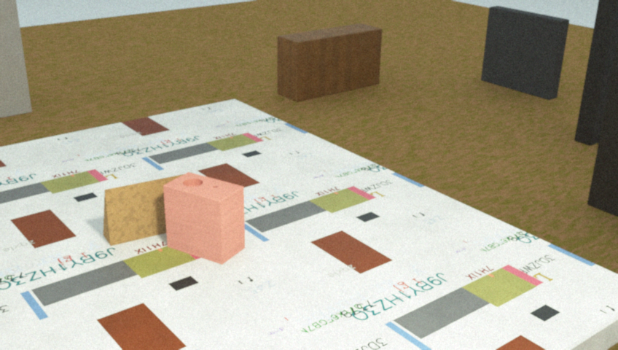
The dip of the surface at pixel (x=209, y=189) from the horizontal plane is 1 degree.
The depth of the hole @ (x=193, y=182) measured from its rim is 0.6 centimeters.
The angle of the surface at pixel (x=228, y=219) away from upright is 0 degrees.
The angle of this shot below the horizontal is 23 degrees.
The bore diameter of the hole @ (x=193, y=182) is 1.8 centimeters.
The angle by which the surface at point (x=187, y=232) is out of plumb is 0 degrees.
